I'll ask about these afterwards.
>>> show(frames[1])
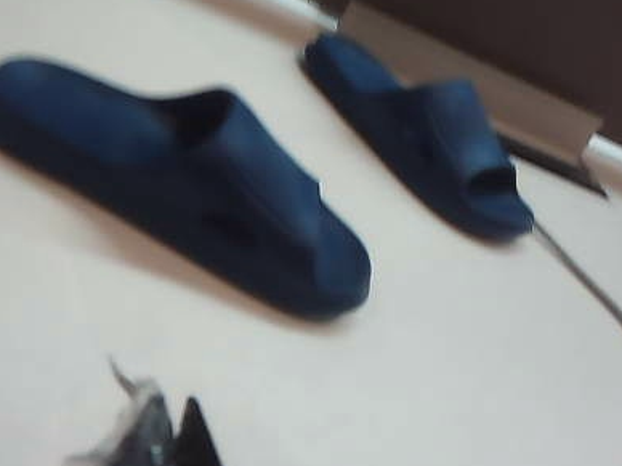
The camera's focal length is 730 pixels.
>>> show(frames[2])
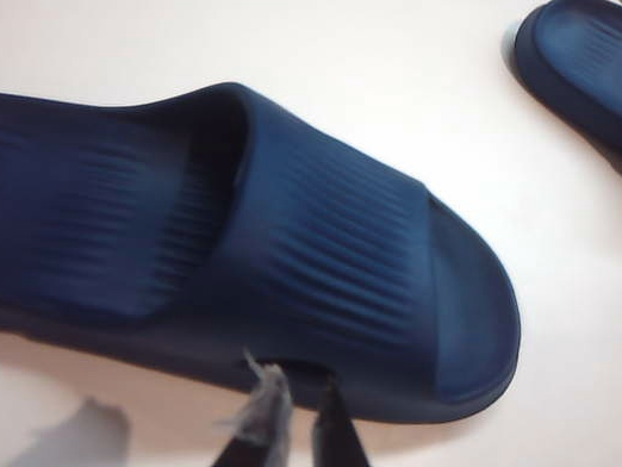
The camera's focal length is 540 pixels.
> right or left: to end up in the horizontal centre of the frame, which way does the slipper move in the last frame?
right
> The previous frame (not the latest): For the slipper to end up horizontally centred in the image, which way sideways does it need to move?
right
